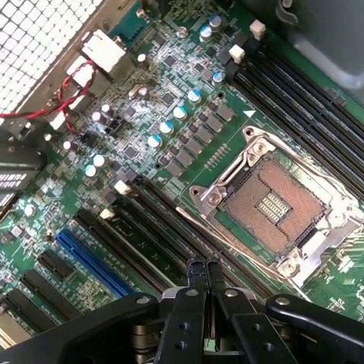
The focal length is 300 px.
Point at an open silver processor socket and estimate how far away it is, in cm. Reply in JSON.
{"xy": [273, 204], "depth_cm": 20.6}
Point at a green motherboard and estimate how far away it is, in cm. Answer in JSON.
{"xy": [167, 136], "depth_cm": 21.1}
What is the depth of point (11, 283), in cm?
22.4
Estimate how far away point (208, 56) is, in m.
0.208
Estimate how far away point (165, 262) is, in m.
0.211
